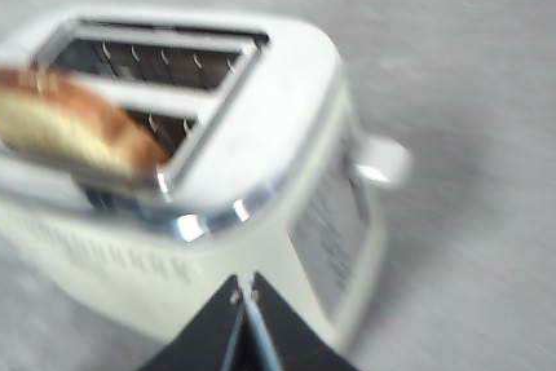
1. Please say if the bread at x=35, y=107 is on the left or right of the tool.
left
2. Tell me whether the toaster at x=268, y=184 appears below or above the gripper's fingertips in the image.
above
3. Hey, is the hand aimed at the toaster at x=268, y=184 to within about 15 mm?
no
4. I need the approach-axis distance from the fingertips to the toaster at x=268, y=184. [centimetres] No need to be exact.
approximately 14 cm
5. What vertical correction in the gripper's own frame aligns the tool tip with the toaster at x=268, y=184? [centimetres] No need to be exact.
down 3 cm
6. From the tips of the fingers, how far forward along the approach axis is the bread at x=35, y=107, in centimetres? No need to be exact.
approximately 18 cm
